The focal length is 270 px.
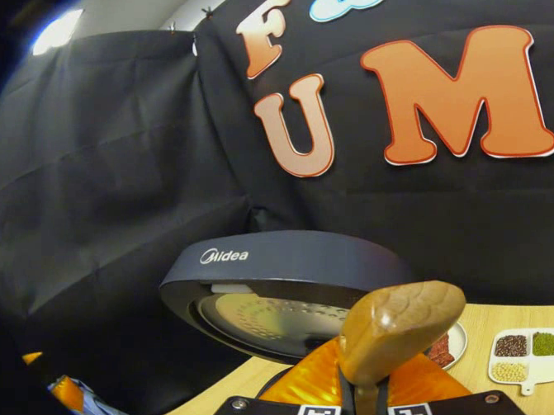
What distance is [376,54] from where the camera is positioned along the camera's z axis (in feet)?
1.51

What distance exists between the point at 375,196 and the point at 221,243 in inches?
20.98

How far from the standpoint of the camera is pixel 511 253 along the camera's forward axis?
0.38 metres

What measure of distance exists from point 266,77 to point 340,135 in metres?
0.34

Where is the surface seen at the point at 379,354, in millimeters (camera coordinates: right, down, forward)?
(30, 56, 70)

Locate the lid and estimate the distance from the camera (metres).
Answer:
(284,284), 0.112 metres

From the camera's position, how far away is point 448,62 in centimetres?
36.1

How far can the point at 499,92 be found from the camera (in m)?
0.31

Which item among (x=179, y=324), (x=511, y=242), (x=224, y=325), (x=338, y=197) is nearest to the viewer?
(x=224, y=325)

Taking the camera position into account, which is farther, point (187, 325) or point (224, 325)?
point (187, 325)

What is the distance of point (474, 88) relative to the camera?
34.2cm

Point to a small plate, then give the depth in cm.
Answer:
[451, 343], 35.8 cm

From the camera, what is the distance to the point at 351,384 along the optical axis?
8.2 cm

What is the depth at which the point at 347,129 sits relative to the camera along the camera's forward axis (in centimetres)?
59.4

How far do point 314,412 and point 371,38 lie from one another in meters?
0.66

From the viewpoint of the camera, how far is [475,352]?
0.32 metres

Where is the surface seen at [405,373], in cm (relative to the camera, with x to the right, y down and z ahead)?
(4.7, 8.0, 8.0)

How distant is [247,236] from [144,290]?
2.880ft

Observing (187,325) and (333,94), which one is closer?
(333,94)
